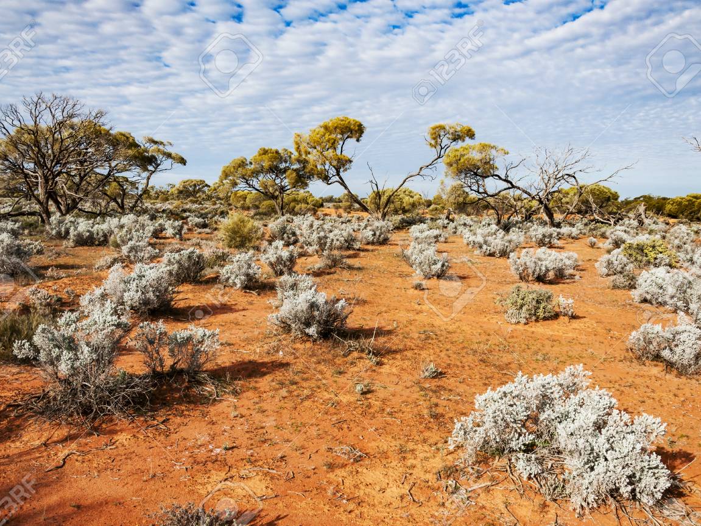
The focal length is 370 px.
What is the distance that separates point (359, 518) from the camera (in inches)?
129

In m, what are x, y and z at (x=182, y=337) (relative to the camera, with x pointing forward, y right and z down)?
(5.44, -2.51, 1.11)

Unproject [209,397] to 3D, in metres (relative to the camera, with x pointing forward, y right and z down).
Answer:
(5.08, -1.96, 1.87)

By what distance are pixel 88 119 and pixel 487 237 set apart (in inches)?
979

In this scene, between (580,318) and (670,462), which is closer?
(670,462)

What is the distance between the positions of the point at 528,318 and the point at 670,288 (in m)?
3.59

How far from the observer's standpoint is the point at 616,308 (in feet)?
32.4

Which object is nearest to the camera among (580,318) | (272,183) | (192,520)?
(192,520)

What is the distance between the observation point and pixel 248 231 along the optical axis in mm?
17101

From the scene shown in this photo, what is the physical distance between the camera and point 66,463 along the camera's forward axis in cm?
359

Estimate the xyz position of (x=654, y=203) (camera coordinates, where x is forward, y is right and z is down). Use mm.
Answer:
(39656, 31400, -6183)

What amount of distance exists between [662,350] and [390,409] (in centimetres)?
512

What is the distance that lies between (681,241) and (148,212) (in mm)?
31970

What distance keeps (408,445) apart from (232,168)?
34232mm

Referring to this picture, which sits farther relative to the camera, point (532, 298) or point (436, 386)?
point (532, 298)

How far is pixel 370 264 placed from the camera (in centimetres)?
1481

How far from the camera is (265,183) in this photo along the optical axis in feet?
117

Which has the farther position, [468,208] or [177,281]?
[468,208]

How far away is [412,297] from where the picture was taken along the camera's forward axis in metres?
10.6

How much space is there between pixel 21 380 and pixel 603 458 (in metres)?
7.10

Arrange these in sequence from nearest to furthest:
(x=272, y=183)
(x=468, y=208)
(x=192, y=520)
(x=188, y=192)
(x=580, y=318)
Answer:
1. (x=192, y=520)
2. (x=580, y=318)
3. (x=272, y=183)
4. (x=468, y=208)
5. (x=188, y=192)

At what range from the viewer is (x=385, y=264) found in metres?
15.1

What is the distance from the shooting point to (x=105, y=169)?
2445 centimetres
